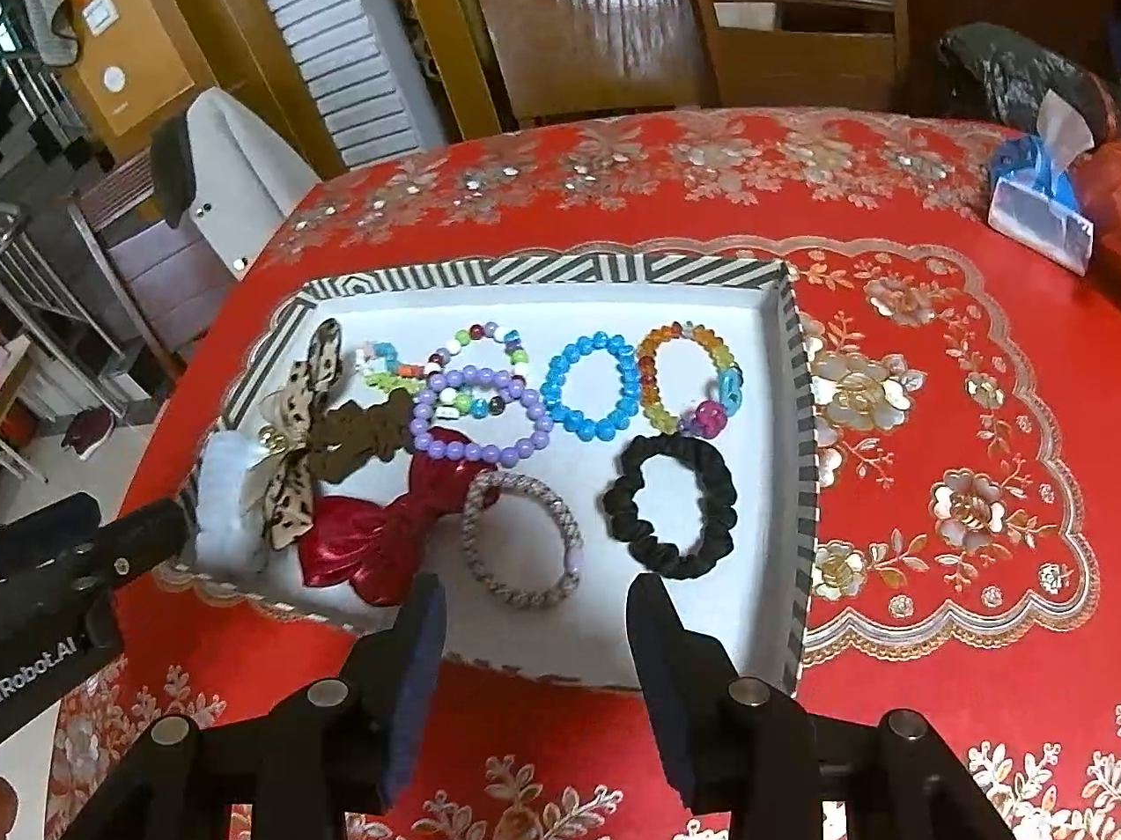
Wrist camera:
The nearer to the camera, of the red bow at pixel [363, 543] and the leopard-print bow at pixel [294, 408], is the red bow.
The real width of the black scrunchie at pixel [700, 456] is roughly 6 cm.
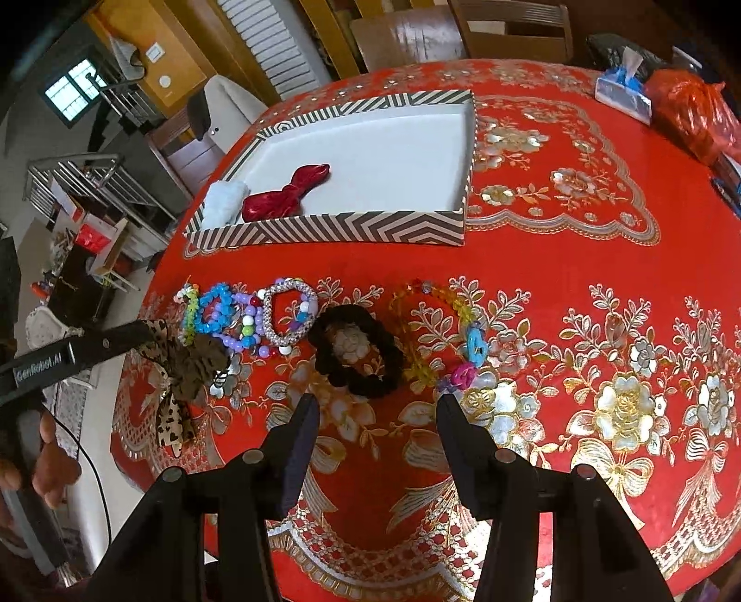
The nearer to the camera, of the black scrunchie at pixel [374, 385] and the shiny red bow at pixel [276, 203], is the black scrunchie.
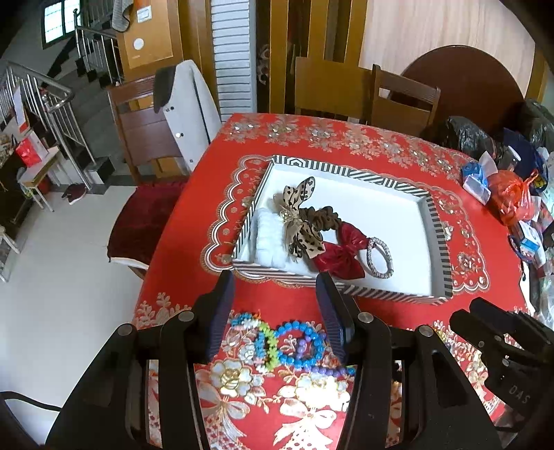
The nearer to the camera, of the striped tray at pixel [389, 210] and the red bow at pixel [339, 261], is the red bow.
